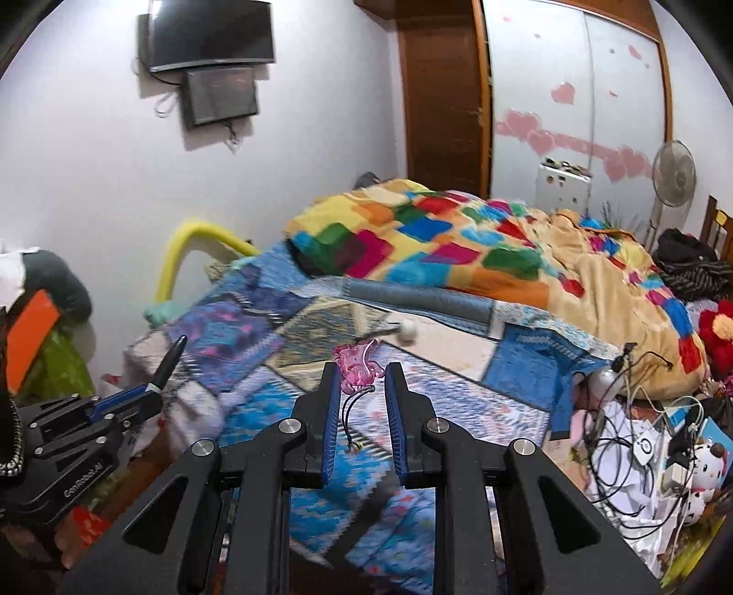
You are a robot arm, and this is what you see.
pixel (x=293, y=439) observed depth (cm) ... 7
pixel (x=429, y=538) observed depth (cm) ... 25
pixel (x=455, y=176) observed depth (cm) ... 248
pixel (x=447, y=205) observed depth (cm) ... 96
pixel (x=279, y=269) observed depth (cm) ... 83
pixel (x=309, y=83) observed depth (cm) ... 138
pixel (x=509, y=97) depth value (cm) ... 135
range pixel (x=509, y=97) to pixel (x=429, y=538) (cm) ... 224
